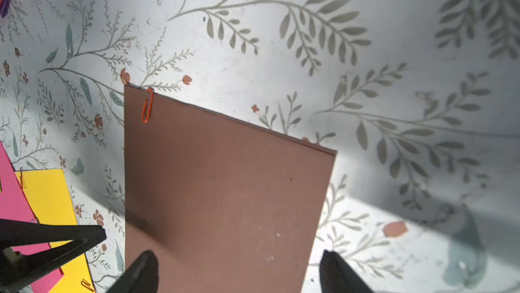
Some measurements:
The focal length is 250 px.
Which ways, and how much each, should the gripper shift so its fingertips land on the orange clip at x=144, y=116, in centimetres? No need to be exact.
7 to the left, 2 up, 9 forward
